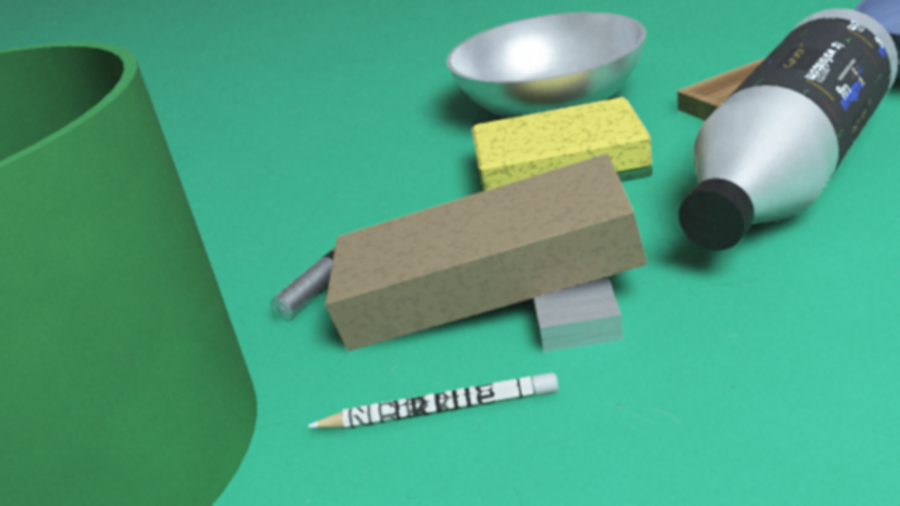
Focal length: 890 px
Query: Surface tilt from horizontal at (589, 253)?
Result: 90°.
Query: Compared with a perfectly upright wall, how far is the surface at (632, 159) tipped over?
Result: 1°.
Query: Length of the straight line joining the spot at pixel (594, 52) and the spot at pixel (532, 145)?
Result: 6.7in.
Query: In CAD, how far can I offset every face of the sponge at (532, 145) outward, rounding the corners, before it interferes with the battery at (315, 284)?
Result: 3.5in.
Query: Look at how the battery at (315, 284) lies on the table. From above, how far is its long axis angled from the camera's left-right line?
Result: 58°.
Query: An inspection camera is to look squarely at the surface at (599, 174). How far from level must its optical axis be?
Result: 82°.
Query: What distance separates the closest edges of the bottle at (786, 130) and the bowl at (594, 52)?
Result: 3.3in.
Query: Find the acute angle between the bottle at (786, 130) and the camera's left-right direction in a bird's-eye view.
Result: 54°.
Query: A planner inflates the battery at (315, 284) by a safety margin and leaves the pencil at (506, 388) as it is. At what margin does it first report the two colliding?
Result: 3.4in.
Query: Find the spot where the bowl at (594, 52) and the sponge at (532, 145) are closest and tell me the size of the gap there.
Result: 0.4in.
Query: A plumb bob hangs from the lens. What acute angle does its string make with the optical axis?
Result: 60°.
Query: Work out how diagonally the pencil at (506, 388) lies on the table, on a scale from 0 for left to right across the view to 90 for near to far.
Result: 3°.
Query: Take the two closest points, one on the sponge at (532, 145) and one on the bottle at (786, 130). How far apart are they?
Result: 1.5in.
